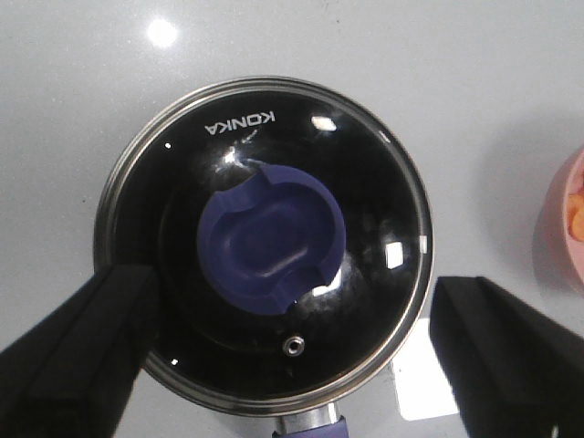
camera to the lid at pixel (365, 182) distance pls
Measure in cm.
23 centimetres
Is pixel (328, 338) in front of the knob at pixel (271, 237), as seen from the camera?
No
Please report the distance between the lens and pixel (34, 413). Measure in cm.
7 centimetres
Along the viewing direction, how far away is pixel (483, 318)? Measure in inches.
4 inches
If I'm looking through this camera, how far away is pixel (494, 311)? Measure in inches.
4 inches
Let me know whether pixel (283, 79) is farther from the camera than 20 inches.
No
